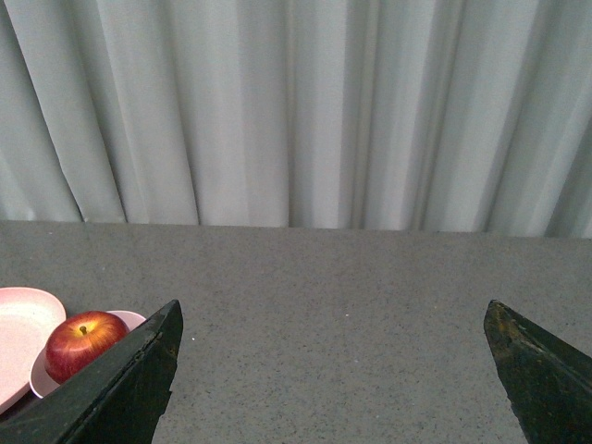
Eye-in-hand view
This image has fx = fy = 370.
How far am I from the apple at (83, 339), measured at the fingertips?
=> The gap is 341 mm.
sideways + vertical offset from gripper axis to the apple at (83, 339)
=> The gripper should go 214 mm to the left and 202 mm down.
